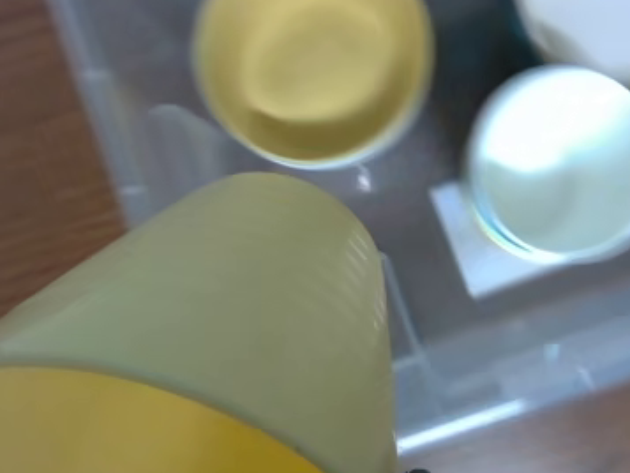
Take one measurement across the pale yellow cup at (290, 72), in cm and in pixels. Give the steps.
True size ~ 12.2 cm
Edge pixels: (196, 72), (429, 72)
Size in pixels = 429 - 196 = 233 px
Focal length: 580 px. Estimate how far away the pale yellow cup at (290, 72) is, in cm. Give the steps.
Depth = focal length * true size / size in pixels = 580 * 12.2 / 233 = 30.4 cm
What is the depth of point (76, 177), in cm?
37.4
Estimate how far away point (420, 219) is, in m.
0.363
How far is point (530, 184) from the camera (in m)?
0.242
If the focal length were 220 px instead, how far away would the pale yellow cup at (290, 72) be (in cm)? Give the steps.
Depth = focal length * true size / size in pixels = 220 * 12.2 / 233 = 11.5 cm
